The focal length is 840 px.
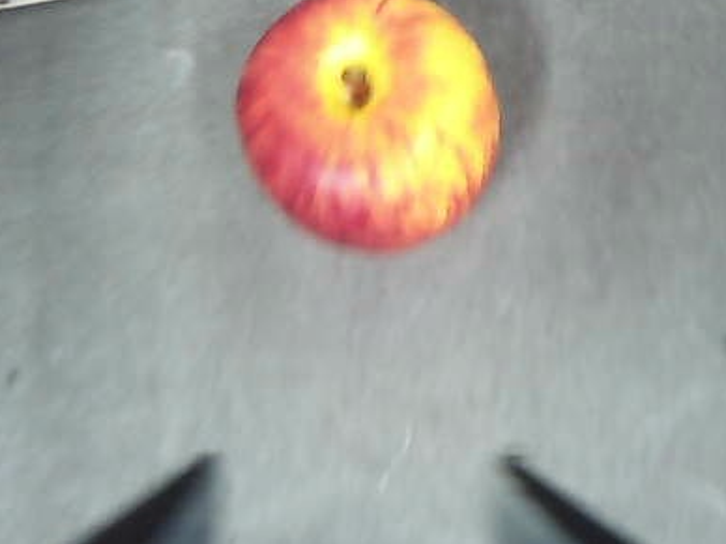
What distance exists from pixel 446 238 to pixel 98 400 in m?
0.138

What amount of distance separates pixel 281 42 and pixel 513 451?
0.142m

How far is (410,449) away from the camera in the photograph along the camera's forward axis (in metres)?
0.273

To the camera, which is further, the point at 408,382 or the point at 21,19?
the point at 21,19

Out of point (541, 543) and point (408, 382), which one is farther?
point (408, 382)

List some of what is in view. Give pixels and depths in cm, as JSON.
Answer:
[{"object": "apple", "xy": [369, 114], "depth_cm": 22.7}]

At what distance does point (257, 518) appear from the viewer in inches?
11.11

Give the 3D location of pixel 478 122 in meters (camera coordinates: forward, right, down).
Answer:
(0.231, 0.031, -0.041)

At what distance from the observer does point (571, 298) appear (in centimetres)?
26.7

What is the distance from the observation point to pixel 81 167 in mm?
317

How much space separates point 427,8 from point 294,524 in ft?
0.551

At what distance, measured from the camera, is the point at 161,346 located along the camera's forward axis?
29.9 cm

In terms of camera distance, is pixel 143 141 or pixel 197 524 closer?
pixel 197 524

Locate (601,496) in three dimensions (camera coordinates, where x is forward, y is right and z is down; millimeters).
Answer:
(257, 73, 69)

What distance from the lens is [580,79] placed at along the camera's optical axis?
0.905 ft

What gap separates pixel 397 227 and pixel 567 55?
0.090 m

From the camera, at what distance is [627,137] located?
270mm

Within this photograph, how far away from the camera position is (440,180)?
0.231 metres
